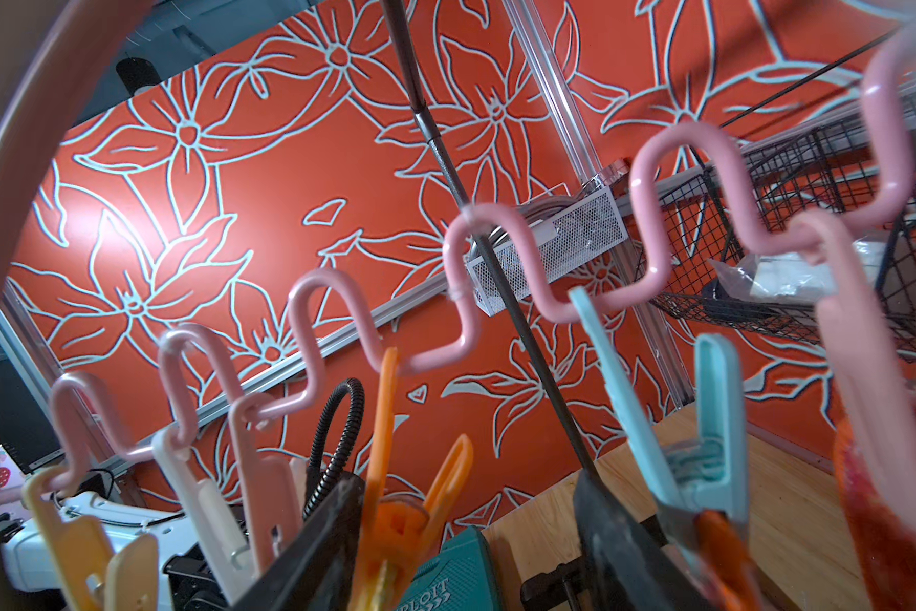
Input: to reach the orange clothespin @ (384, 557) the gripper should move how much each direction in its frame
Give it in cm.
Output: 2.4 left / 1.6 down / 0.7 back
